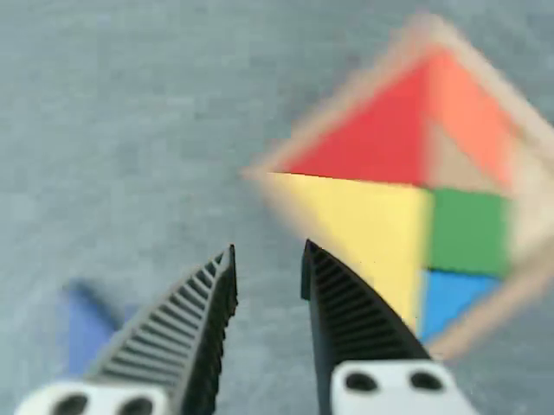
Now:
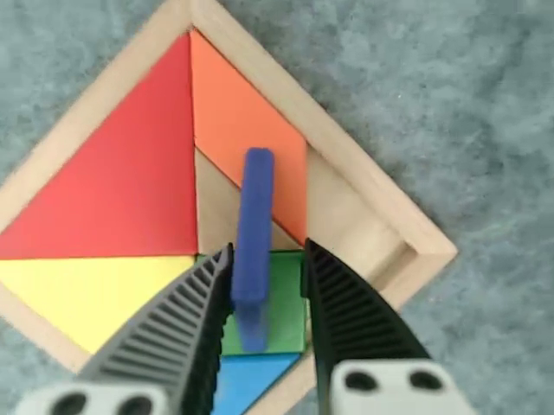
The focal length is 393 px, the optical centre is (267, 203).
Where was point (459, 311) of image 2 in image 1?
out of view
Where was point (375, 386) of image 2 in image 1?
on the gripper
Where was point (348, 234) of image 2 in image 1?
[521, 197]
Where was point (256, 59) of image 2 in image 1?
[473, 73]
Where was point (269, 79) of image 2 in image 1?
[479, 86]
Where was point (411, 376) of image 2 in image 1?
on the gripper
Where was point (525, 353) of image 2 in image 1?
out of view
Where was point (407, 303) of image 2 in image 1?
out of view
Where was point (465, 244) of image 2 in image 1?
out of view
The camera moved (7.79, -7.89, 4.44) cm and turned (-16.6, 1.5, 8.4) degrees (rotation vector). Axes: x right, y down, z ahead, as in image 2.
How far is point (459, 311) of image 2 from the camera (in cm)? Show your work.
In image 1: out of view, so can't triangulate
Depth by eye ≈ 12.2 cm
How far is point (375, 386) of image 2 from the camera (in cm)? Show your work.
In image 1: it moves with the camera, so can't triangulate
Depth by eye ≈ 7.2 cm
